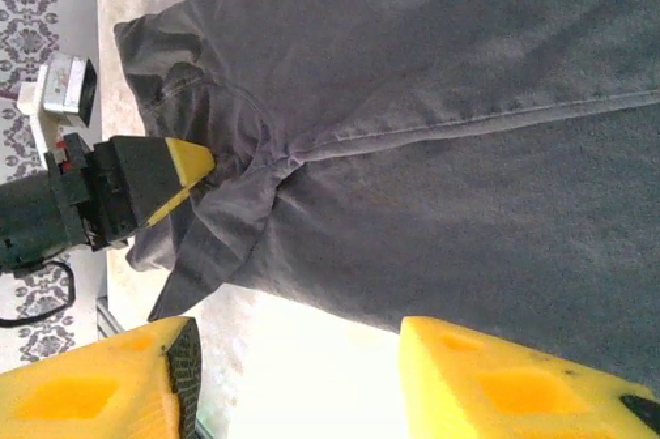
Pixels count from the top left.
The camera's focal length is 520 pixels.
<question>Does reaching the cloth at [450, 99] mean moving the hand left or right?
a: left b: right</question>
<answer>b</answer>
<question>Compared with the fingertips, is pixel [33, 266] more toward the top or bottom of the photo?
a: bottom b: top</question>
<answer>b</answer>
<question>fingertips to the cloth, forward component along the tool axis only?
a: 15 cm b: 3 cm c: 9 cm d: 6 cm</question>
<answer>a</answer>
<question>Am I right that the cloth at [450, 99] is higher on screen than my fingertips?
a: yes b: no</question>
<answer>a</answer>
